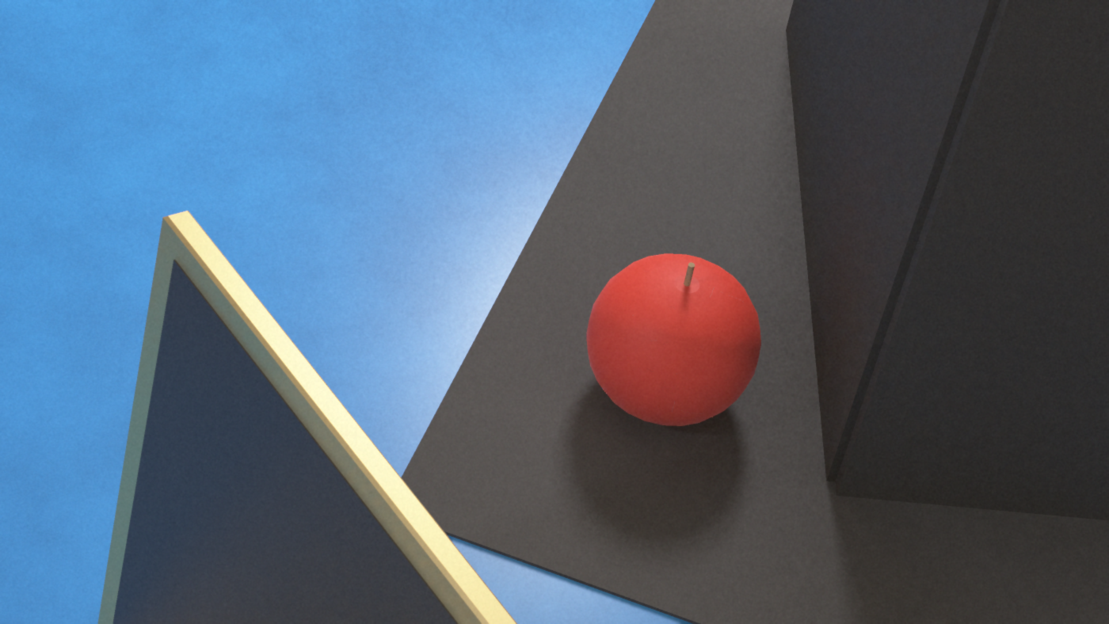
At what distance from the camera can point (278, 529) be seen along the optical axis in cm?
59.9

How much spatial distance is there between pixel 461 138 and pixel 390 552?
1.395ft

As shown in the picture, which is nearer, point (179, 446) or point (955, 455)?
point (179, 446)

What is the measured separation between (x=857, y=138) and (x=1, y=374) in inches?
13.29

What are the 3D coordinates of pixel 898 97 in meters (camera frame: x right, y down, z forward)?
(0.123, -0.077, 0.786)

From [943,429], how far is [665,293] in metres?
0.11

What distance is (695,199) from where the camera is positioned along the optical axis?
3.101 feet

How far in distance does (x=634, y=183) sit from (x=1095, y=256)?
253 mm

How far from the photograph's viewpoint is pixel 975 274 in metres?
0.75

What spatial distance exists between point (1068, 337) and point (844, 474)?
0.10 m

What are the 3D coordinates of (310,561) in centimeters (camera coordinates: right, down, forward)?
(-6.5, 6.6, 58.9)

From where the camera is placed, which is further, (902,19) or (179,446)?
(902,19)

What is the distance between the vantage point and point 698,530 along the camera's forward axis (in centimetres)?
82.1

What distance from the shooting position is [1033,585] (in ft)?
2.70

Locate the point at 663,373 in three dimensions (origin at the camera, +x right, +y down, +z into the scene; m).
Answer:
(0.040, 0.023, 0.814)

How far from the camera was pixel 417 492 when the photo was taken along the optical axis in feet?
2.68

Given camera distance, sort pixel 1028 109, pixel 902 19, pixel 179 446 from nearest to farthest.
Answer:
1. pixel 179 446
2. pixel 1028 109
3. pixel 902 19

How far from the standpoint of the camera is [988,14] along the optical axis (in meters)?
0.68

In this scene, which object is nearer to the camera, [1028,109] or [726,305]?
[1028,109]

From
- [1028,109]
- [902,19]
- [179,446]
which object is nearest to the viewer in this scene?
[179,446]

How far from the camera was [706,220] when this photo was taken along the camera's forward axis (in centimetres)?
93.7

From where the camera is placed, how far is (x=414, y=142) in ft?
3.12

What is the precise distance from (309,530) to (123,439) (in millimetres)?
253
